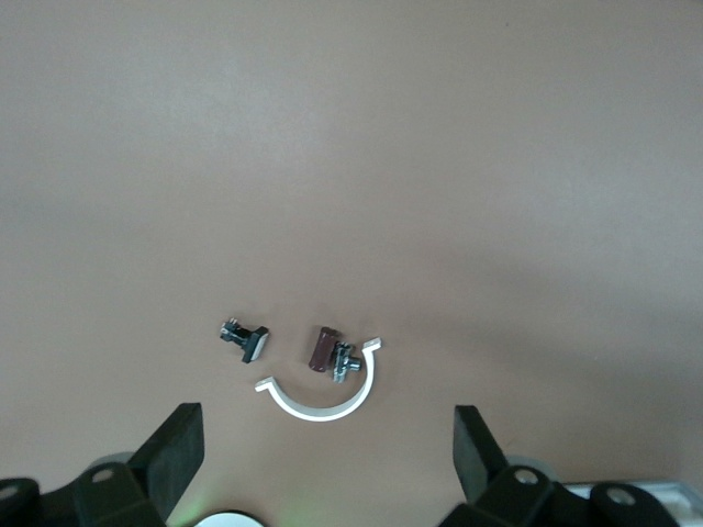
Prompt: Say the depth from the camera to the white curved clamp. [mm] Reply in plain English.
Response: The white curved clamp sits about 649 mm away.

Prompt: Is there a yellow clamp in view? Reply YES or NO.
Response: NO

